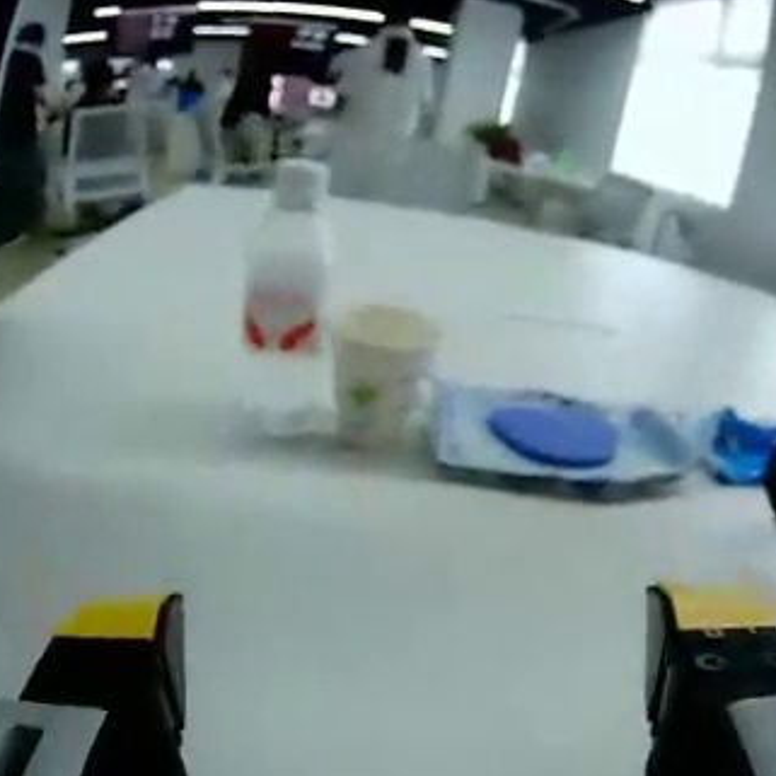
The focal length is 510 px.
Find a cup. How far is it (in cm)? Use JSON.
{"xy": [385, 344], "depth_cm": 33.5}
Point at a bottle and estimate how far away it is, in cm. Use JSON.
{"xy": [288, 247], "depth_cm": 28.6}
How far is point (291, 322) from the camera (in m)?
0.300
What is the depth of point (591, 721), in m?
0.189
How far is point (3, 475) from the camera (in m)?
0.246
